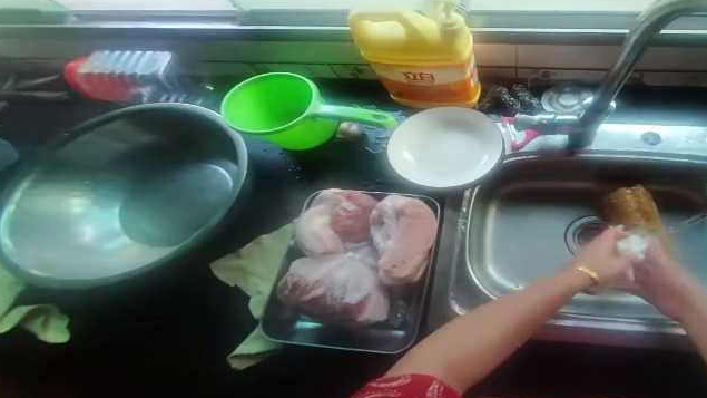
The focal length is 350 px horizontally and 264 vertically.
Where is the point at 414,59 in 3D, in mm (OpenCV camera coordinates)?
(73, -239, 443)

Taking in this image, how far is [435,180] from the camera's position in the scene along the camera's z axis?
49.8 cm

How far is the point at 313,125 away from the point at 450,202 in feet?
0.843

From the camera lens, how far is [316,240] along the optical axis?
0.512m

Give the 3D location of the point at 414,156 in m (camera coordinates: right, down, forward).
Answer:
(0.083, -0.080, 0.506)

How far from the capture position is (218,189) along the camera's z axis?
2.408ft

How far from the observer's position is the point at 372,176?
23.74 inches

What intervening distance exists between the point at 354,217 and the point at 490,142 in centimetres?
23.7

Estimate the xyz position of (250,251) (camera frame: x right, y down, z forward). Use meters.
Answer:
(-0.139, 0.100, 0.620)

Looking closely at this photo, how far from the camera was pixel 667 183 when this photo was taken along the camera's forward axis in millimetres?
509

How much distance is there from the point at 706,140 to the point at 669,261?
27.1cm

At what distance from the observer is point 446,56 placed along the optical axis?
16.35 inches

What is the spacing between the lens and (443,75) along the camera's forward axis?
45.5 cm

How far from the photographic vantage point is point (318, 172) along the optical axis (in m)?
0.656

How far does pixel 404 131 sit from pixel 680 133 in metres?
0.430

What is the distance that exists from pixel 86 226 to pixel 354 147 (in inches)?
16.69

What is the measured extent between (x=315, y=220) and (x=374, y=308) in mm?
168

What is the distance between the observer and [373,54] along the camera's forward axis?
0.460 metres
